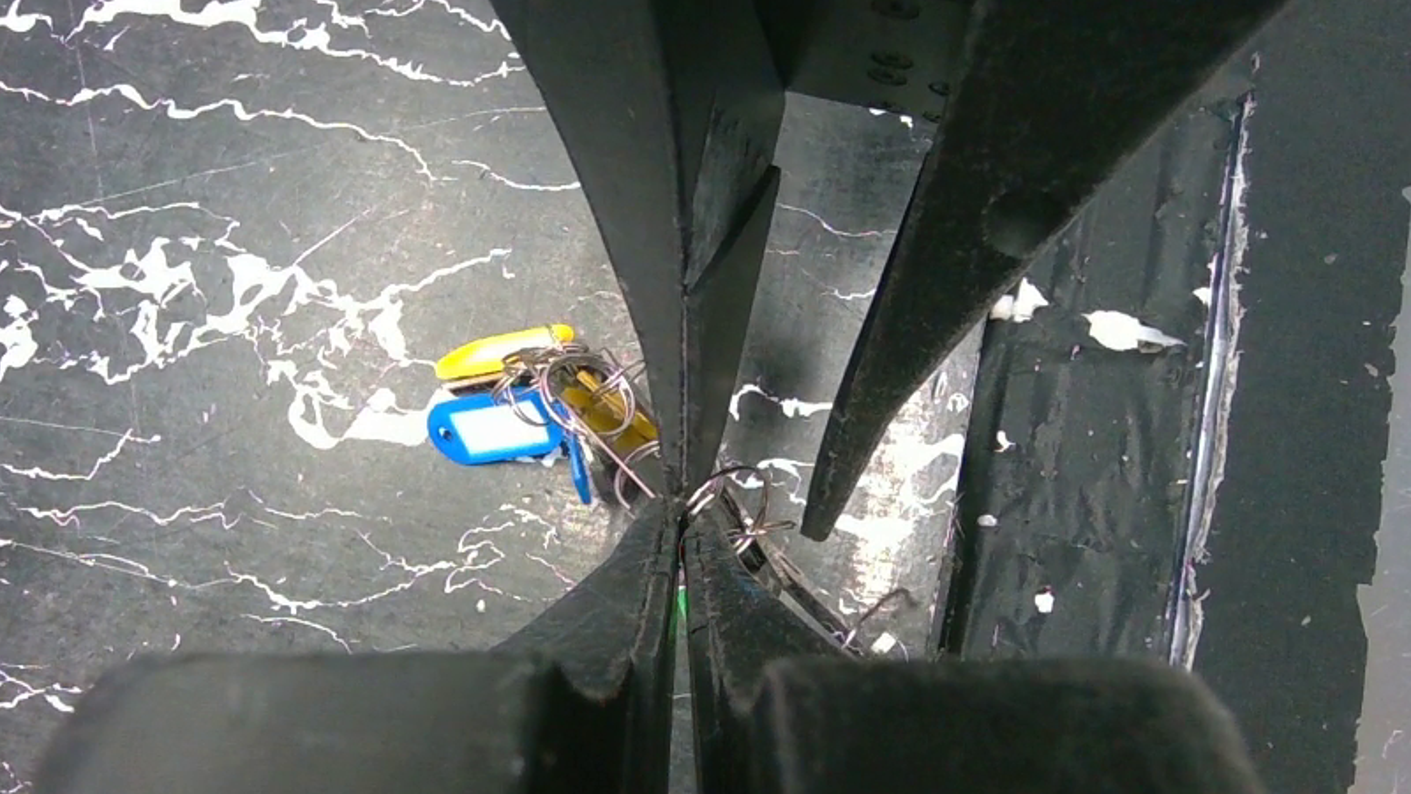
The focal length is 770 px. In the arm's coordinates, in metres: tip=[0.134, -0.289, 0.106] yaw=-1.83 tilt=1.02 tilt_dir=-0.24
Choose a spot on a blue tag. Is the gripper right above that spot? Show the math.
Blue tag: at (478, 431)
Spot straight below the gripper: (689, 523)
Gap right in the picture ≈ -0.064 m
Gap up in the picture ≈ 0.027 m
Picture right, in the arm's axes = (cos(yaw), sin(yaw)) = (cos(-1.83), sin(-1.83)) = (-0.256, -0.967)
Picture up, in the arm's axes = (-sin(yaw), cos(yaw)) = (0.967, -0.256)
Move = gap right × picture right + gap up × picture up = -0.064 × (-0.256, -0.967) + 0.027 × (0.967, -0.256) = (0.042, 0.055) m
Goal = tip + move = (0.134, -0.289) + (0.042, 0.055) = (0.176, -0.234) m
Length of the move = √(0.042² + 0.055²) = 0.069 m
Lined up (within 0.02 m)? 0.069 ≥ 0.02, so no
